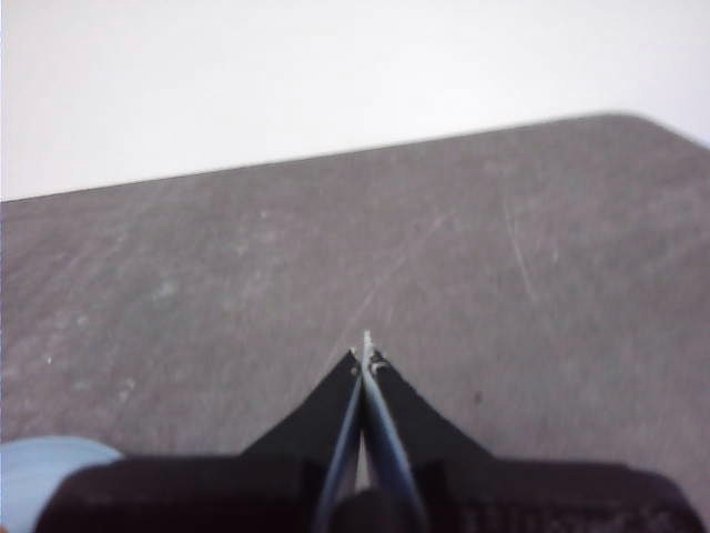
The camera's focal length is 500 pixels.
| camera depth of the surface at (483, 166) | 649 mm |
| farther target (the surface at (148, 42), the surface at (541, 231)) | the surface at (148, 42) |
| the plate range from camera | 293 mm |
